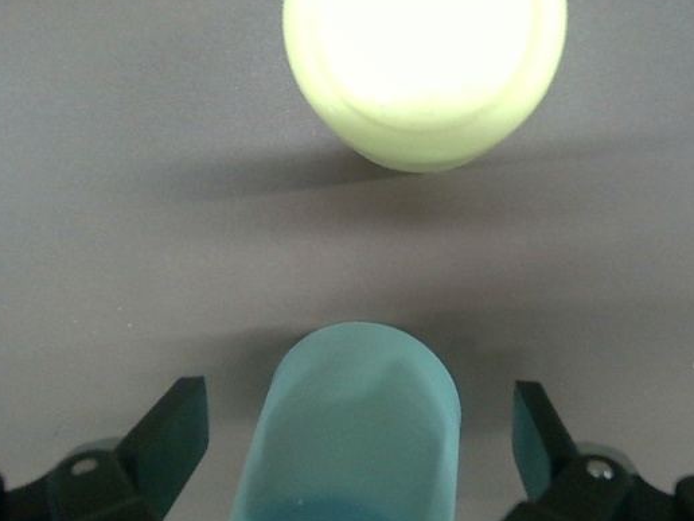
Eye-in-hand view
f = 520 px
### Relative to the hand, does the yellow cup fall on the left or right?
right

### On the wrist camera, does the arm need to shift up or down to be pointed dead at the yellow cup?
up

